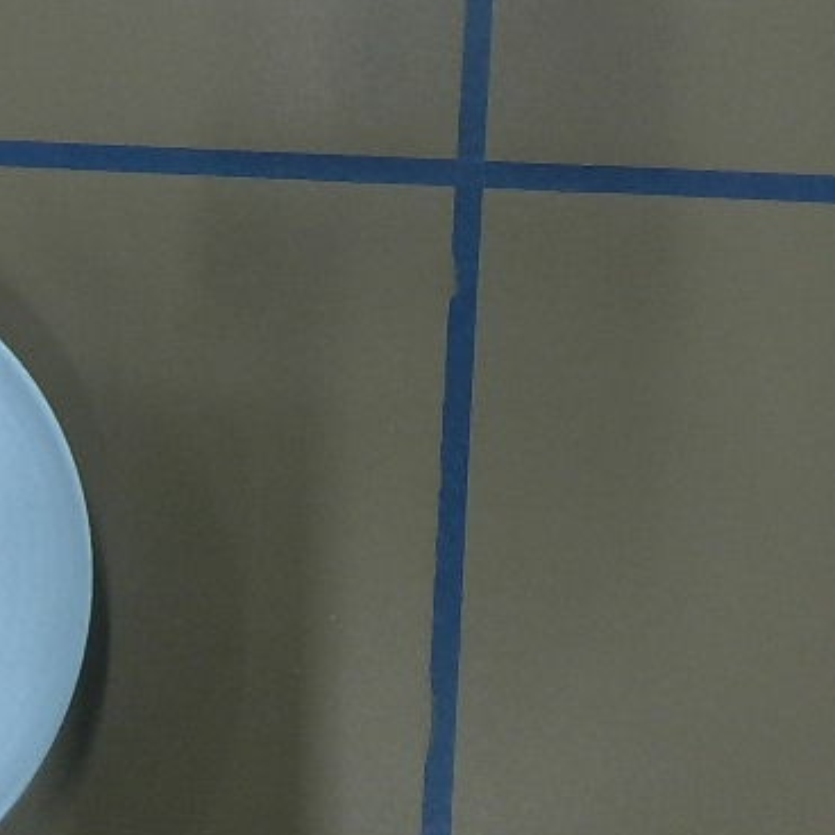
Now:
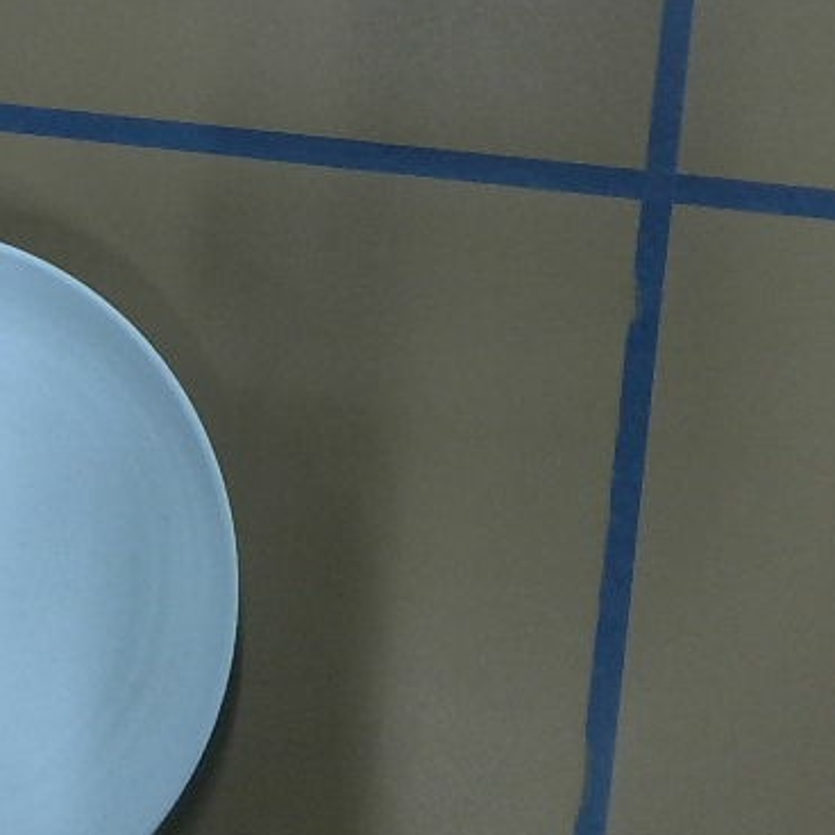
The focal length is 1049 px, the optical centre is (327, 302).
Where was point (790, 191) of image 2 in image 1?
[588, 171]
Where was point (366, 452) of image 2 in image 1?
[218, 433]
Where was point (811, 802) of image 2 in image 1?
[640, 730]
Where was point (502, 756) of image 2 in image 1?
[356, 707]
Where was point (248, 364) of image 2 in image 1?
[106, 359]
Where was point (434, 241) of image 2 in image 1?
[270, 236]
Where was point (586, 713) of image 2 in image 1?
[430, 661]
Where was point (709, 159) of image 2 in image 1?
[512, 146]
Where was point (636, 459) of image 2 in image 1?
[463, 423]
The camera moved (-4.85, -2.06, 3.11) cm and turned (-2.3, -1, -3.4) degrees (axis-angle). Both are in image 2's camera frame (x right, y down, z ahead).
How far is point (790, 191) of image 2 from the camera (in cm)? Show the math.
Same point in image 1: (588, 171)
Lens distortion: small
Corrected for the turn = (588, 171) rotated by (2.3, 1, 3.4) degrees = (618, 144)
Disparity in x = 618 - 790 = -172 px
Pixels from centre = 618 - 327 = 291 px
Depth = (focal length × move right - pixels from centre × move ahead) / disparity = (1049 × (-4.85) - 291 × 3.11) / (-172) = (-5087.65 - 905.01) / (-172) = -5992.66 / (-172) = 34.8 cm
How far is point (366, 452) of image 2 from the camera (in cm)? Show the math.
Same point in image 1: (218, 433)
Lens distortion: small
Corrected for the turn = (218, 433) rotated by (2.3, 1, 3.4) degrees = (231, 384)
Disparity in x = 231 - 366 = -135 px
Pixels from centre = 231 - 327 = -96 px
Depth = (focal length × move right - pixels from centre × move ahead) / disparity = (1049 × (-4.85) - (-96) × 3.11) / (-135) = (-5087.65 - (-298.56)) / (-135) = -4789.09 / (-135) = 35.5 cm
